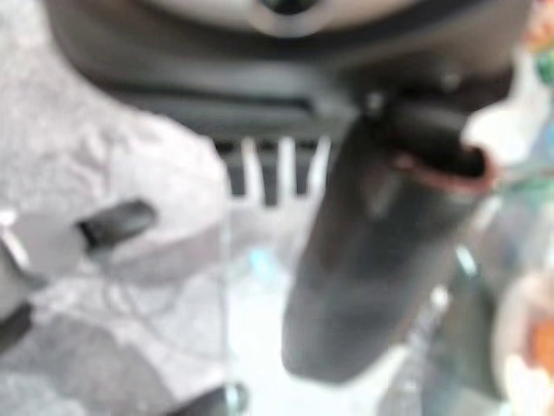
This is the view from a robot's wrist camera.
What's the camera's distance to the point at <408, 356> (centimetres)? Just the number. 23.8
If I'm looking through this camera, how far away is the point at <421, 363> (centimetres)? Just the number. 24.6
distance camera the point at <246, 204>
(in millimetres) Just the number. 199
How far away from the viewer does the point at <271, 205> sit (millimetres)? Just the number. 155
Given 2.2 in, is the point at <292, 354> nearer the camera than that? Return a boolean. false
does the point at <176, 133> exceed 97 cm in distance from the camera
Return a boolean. false
